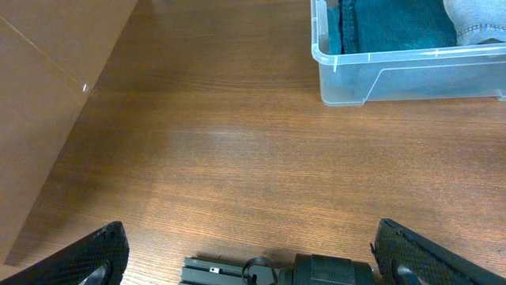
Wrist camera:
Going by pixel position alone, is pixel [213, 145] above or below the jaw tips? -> Above.
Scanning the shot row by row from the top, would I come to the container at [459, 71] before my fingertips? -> Yes.
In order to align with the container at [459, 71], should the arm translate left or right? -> Right.
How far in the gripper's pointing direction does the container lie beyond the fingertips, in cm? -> 29.1 cm.
